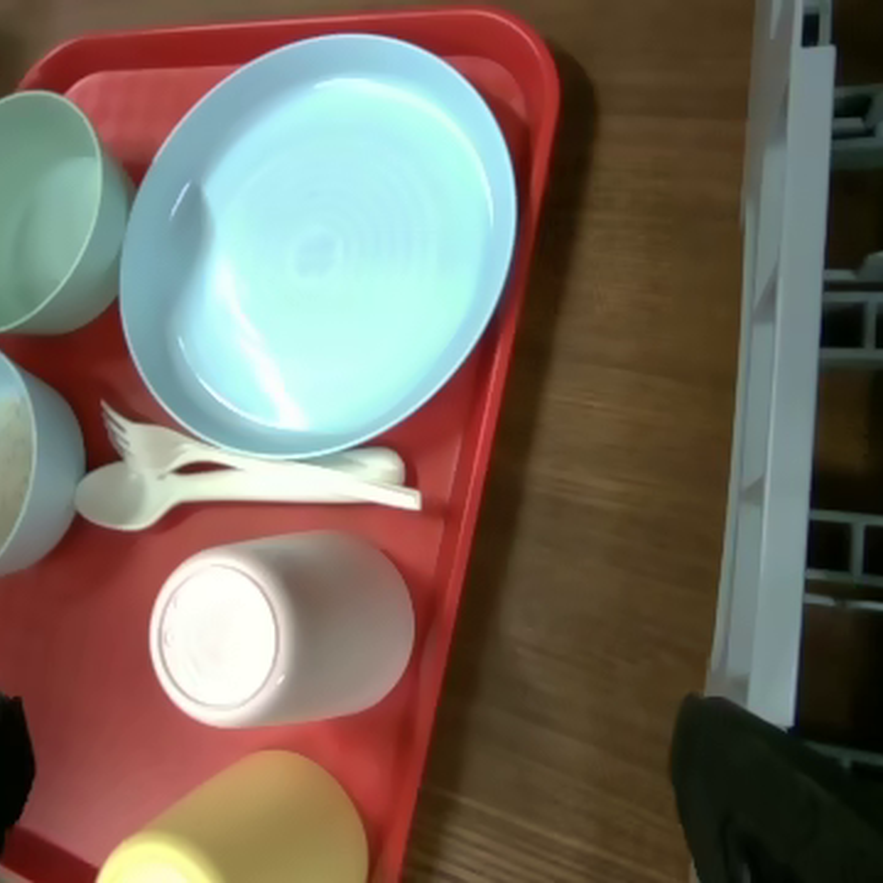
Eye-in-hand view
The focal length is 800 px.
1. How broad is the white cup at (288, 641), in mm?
59 mm
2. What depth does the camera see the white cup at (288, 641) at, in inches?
9.5 in
